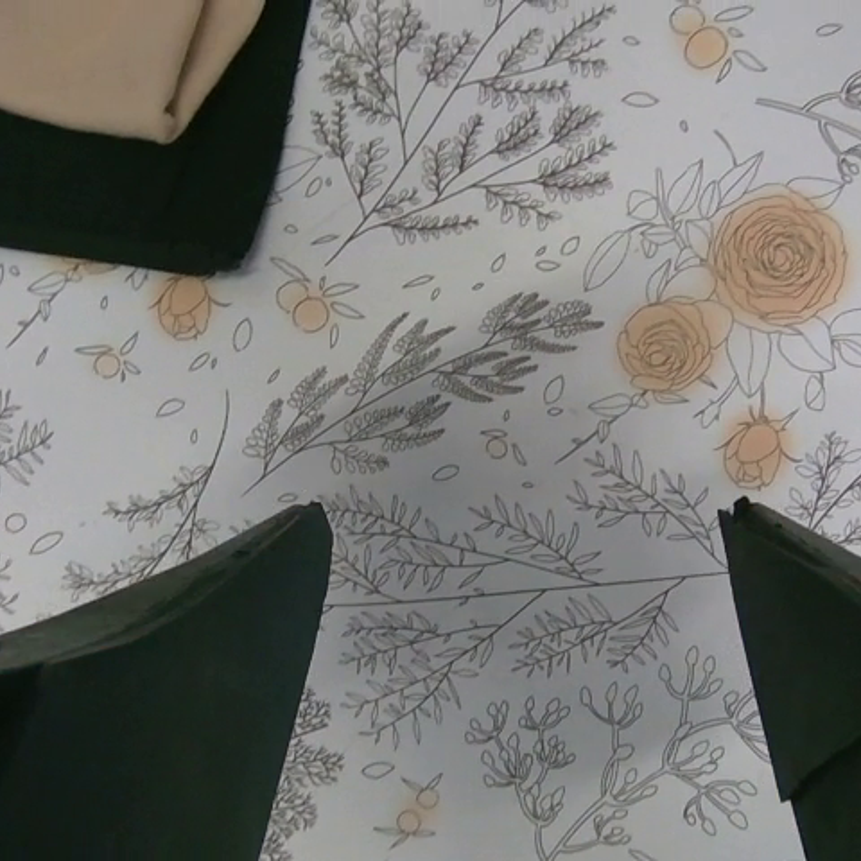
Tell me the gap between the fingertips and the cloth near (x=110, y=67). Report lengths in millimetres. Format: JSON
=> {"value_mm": 168}
